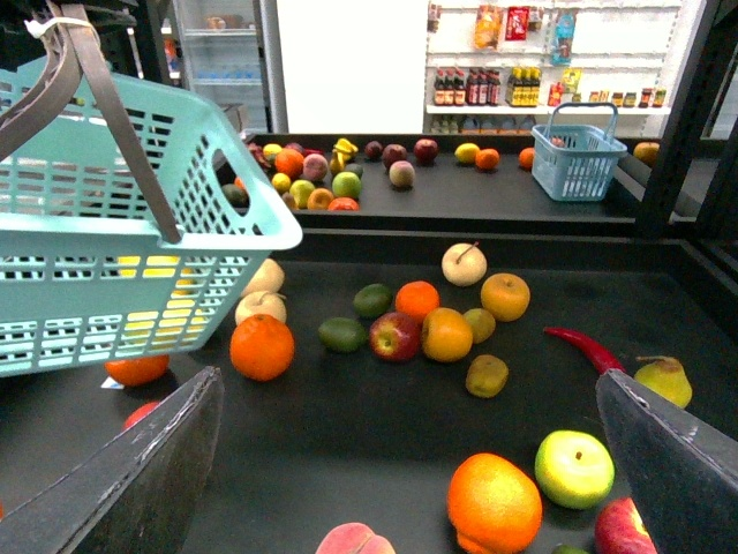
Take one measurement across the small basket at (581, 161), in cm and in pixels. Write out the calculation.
Physical size ≈ 28.5 cm
Edges: (534, 152), (626, 152)
Size in the image = 626 - 534 = 92 px
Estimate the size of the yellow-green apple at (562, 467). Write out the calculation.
Physical size ≈ 8.6 cm
Edges: (534, 463), (613, 476)
Size in the image = √((613 - 534)² + (476 - 463)²) = 80 px
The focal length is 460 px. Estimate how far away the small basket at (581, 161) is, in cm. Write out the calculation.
Distance = focal length · physical size / size in the image = 460 · 28.5 / 92 = 142.5 cm
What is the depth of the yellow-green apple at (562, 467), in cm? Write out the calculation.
Distance = focal length · physical size / size in the image = 460 · 8.6 / 80 = 49.5 cm
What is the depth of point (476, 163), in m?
1.729
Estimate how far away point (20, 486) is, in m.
0.558
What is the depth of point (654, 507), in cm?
8.4
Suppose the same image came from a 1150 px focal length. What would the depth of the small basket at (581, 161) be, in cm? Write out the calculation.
Distance = focal length · physical size / size in the image = 1150 · 28.5 / 92 = 356.2 cm
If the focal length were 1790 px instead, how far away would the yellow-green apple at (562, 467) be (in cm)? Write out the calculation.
Distance = focal length · physical size / size in the image = 1790 · 8.6 / 80 = 192.4 cm
